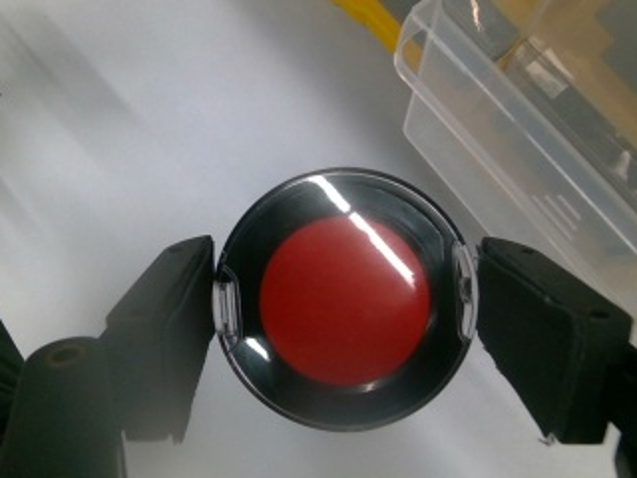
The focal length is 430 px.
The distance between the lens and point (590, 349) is 6.7 centimeters.
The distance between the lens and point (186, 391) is 7.8 centimeters.
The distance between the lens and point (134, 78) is 32.1 centimeters.
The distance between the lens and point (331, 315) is 8.4 centimeters.
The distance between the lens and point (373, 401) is 8.4 centimeters.
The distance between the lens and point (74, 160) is 31.2 centimeters.
